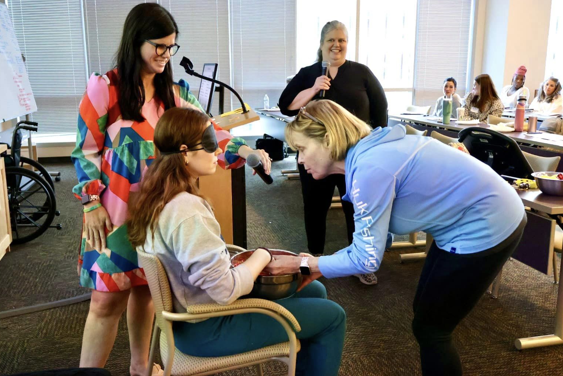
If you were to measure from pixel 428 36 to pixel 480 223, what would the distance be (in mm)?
7310

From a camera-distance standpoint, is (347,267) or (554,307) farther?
(554,307)

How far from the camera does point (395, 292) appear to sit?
2.84 meters

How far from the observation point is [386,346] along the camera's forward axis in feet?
7.43

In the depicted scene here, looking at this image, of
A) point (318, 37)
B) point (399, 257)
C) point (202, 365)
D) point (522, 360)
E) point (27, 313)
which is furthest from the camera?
point (318, 37)

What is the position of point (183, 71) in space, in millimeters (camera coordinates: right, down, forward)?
(-1380, -1641, 7062)

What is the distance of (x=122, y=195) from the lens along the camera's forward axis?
1.59 m

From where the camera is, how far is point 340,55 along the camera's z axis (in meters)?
2.86

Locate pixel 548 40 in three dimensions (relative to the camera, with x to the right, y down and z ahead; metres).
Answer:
(4.54, -2.49, 8.59)

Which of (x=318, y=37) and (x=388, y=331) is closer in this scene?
(x=388, y=331)

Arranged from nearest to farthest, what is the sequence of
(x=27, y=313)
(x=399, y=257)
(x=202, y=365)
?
(x=202, y=365) → (x=27, y=313) → (x=399, y=257)

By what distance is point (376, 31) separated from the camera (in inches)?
310

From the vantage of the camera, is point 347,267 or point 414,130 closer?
point 347,267

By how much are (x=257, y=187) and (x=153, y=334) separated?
13.2 ft

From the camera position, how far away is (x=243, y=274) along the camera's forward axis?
1389 millimetres

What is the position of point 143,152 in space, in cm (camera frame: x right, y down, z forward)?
(-44, -11, 161)

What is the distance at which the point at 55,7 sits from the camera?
21.8ft

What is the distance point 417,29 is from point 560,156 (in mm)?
5213

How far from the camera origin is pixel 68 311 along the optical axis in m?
2.62

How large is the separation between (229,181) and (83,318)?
1.04 metres

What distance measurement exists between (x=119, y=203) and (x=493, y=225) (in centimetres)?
111

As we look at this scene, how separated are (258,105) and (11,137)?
11.8 ft

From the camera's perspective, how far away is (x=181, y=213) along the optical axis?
1359mm
